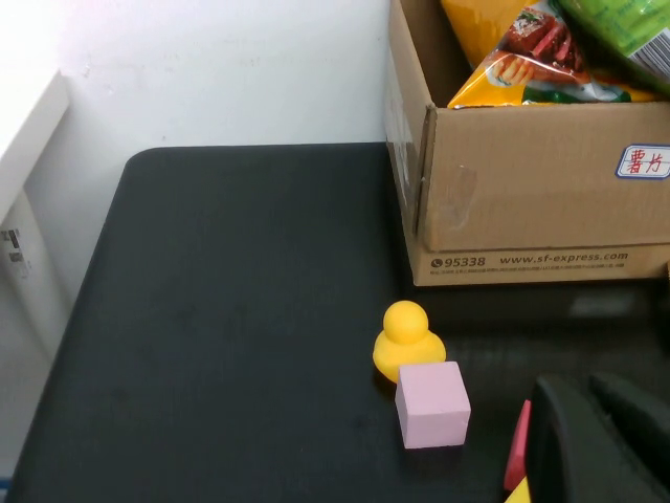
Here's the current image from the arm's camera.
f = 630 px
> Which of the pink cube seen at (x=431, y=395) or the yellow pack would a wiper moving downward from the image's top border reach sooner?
The yellow pack.
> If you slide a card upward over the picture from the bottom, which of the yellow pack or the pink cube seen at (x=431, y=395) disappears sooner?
The pink cube.
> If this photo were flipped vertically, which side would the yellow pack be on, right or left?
Right.
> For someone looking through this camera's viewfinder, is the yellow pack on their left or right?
Right.
